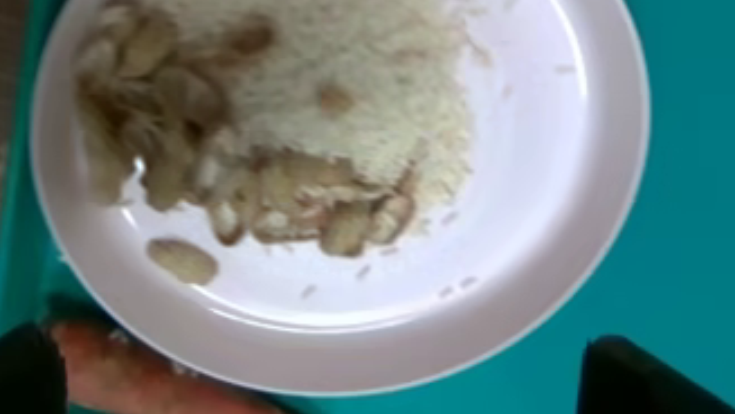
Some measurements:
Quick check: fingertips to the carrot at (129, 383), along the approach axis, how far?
11.7 centimetres

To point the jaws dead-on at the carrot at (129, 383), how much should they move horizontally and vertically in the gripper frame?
Left by 6.8 centimetres, down by 12.9 centimetres

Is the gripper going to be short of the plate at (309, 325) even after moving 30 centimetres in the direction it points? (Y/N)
N

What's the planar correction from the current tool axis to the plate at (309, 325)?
Left by 0.5 centimetres, down by 11.9 centimetres

